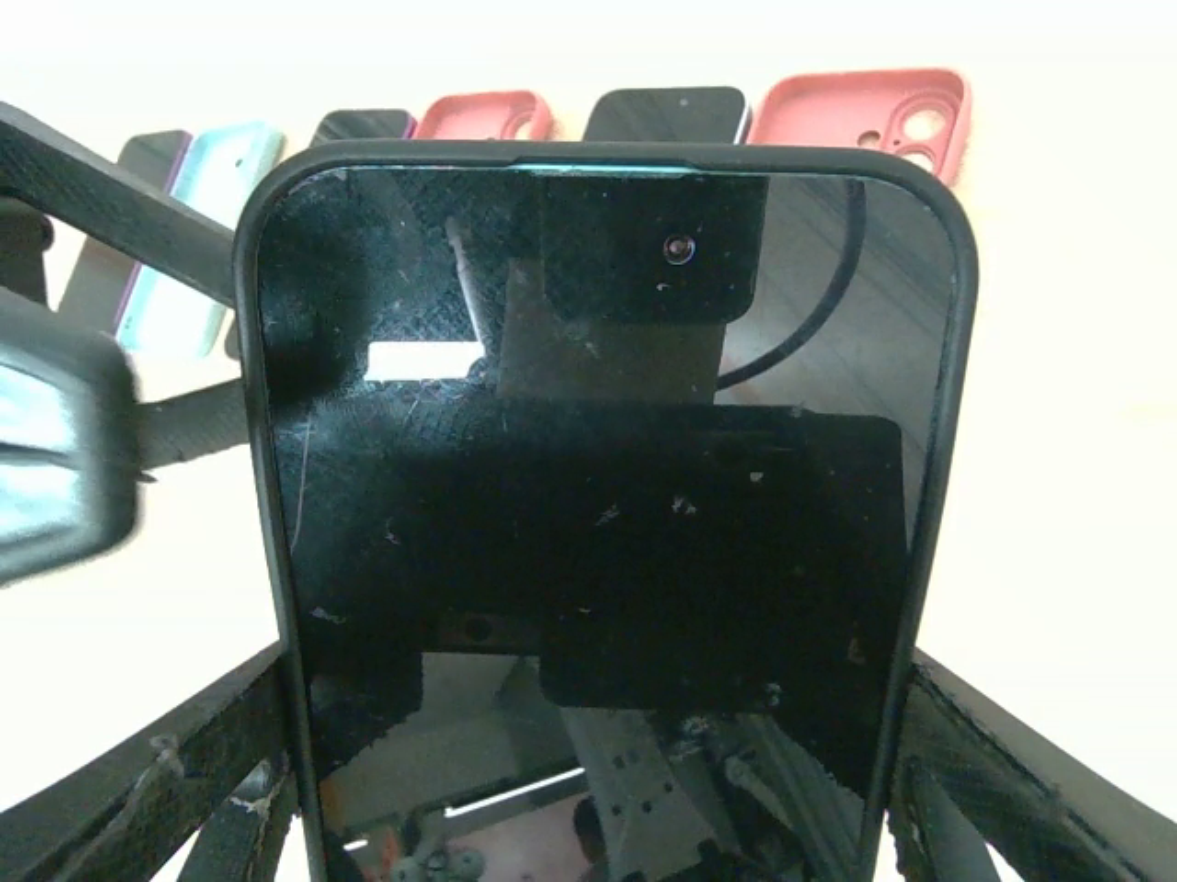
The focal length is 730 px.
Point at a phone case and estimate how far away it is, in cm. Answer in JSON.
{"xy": [909, 114], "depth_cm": 26.0}
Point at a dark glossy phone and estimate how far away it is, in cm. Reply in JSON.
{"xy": [708, 114], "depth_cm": 28.6}
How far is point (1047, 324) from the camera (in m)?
0.222
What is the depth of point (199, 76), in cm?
48.3
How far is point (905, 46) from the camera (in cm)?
27.0
